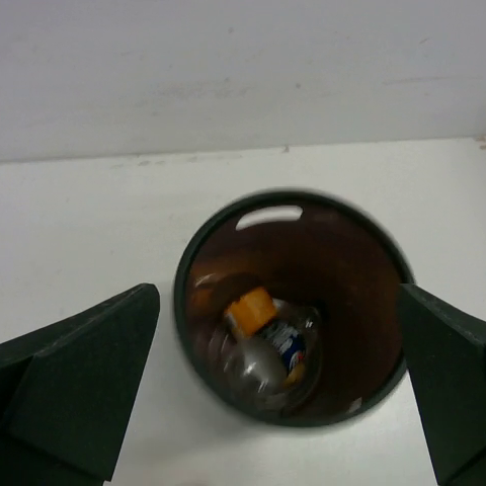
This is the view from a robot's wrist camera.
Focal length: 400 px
To bring the tool in line with the yellow cap at (246, 321), nudge it left.
Projected onto the approach axis, the distance from the fingertips to the yellow cap at (246, 321) comes to 6 inches.
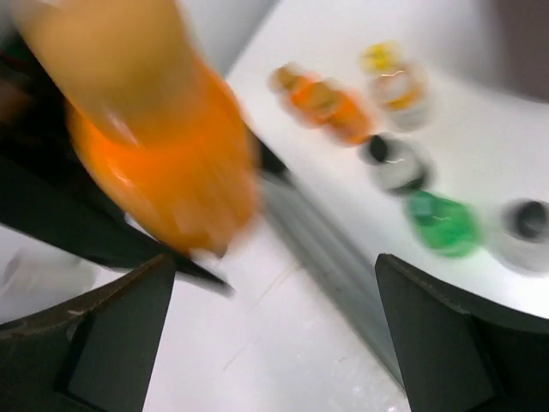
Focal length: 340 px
To bring the tool in line with the yellow cap at (380, 57), nudge it right.
Projected onto the approach axis, the distance from the fingertips to the green bottle comes to 4 inches.
